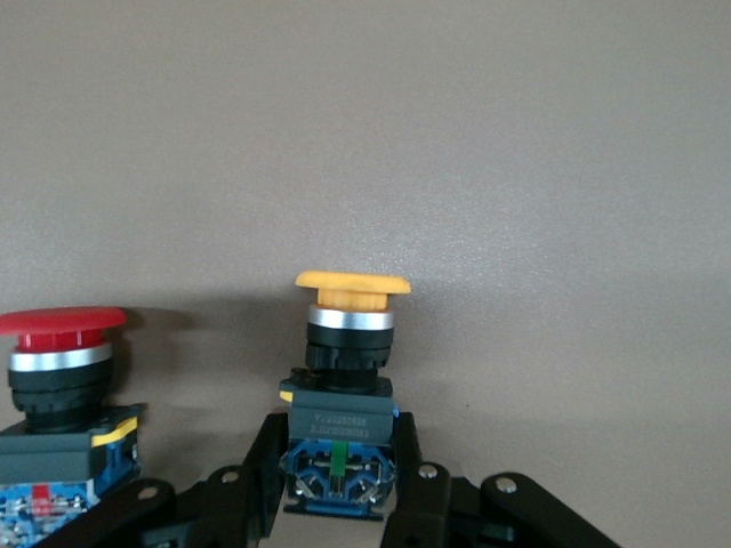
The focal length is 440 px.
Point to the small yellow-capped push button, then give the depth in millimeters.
x=343, y=394, 145 millimetres
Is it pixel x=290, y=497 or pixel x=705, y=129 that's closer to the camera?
Pixel x=290, y=497.
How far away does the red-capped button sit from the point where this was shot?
Roughly 144 millimetres.
